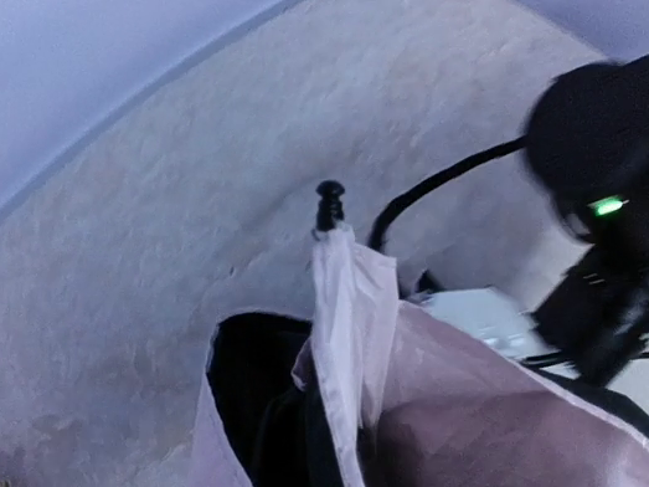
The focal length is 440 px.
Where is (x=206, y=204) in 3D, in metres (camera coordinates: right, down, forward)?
(-0.096, -0.031, 0.347)

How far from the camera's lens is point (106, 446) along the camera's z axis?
0.859 feet

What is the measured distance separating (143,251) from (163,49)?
0.785ft

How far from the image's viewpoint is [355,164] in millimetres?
356

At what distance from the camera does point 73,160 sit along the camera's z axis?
381 mm

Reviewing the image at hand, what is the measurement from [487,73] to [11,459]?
55.4 cm

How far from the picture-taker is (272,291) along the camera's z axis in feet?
1.02

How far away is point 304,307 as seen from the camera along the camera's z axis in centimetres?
30.4

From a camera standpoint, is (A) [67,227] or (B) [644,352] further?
(A) [67,227]

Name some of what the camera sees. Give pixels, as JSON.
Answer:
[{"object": "umbrella", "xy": [487, 426]}]

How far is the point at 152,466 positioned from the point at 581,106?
1.035 feet

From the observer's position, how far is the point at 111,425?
0.27 m

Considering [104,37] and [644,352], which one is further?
[104,37]

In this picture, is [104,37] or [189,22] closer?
[104,37]

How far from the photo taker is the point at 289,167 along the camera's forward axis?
35.9 cm

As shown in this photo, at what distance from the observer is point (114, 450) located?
261 millimetres

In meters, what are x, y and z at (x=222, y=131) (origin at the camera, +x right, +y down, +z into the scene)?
(-0.092, -0.101, 0.382)
